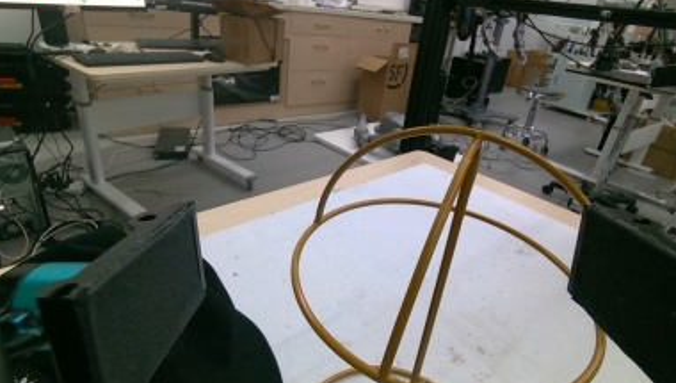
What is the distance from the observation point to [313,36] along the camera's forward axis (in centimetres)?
303.8

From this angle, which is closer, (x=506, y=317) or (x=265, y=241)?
(x=506, y=317)

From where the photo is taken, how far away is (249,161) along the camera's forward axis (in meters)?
2.348

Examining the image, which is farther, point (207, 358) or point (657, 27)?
point (657, 27)

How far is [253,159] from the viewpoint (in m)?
2.389

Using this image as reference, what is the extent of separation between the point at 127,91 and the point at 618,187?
2.859 meters

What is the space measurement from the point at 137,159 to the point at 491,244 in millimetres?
2150

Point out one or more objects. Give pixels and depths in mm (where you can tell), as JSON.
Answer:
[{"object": "stand", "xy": [422, 278]}, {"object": "hat", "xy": [226, 357], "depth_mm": 276}]

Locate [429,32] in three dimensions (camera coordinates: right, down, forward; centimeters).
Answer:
(36.2, -62.4, 151.9)

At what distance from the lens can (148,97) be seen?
1.861 metres

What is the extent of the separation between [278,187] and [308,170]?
30.5 cm

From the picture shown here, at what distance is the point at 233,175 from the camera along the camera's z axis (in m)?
2.053

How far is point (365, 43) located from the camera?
3.355 metres

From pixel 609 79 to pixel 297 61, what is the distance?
2089 mm

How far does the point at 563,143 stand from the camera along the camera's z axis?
3.467 m

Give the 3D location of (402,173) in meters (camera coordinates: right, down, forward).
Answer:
(0.132, -0.036, 0.784)

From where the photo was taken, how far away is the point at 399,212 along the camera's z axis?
2.072ft

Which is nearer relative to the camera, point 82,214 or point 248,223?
point 248,223
